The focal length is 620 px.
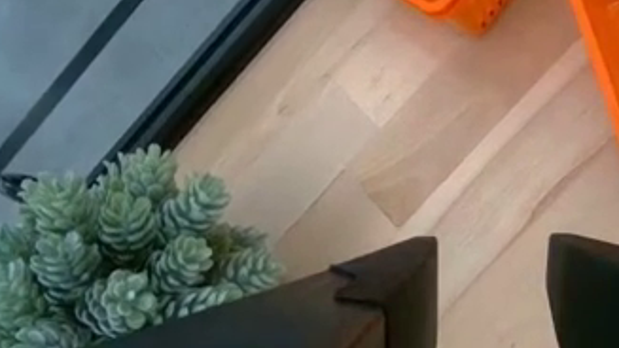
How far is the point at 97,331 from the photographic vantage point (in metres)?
0.223

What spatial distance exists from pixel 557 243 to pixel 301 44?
0.273m

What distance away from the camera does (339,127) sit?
330mm

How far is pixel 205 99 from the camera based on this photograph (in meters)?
0.375

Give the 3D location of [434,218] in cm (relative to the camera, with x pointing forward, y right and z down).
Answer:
(29.0, 6.0, 2.1)

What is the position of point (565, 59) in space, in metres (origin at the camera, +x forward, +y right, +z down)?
(0.270, 0.119, -0.054)

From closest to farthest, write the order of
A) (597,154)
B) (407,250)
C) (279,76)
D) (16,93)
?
(407,250) < (597,154) < (279,76) < (16,93)

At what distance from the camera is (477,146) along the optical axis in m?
0.285

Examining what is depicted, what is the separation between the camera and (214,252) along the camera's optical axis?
0.802ft

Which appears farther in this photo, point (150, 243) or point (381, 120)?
point (381, 120)

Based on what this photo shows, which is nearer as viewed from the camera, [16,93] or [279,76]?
[279,76]

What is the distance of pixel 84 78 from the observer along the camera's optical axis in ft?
5.291

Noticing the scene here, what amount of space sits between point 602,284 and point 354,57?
266 millimetres

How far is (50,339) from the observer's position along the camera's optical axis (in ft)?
0.718

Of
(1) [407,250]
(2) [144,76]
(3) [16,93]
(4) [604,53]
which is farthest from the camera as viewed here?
(3) [16,93]

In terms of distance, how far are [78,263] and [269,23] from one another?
0.608ft

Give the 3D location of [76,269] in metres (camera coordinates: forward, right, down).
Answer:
(0.225, -0.076, 0.032)

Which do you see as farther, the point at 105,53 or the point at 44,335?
the point at 105,53

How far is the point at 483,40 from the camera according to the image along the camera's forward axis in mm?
294

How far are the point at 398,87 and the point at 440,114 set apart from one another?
0.029 m

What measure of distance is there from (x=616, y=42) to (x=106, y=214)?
218 millimetres

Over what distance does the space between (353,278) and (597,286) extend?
0.115 feet

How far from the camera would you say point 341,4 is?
1.131ft
